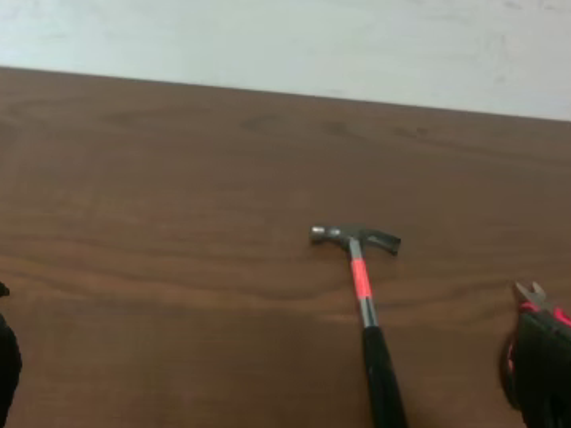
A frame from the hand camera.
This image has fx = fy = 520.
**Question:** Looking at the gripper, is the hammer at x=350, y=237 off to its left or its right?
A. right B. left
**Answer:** A. right

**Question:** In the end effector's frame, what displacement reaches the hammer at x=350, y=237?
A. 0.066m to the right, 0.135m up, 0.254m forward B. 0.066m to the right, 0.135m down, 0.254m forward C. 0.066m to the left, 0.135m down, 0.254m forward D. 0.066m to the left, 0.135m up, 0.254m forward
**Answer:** B. 0.066m to the right, 0.135m down, 0.254m forward

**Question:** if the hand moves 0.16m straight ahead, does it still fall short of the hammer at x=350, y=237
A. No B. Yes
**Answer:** B. Yes

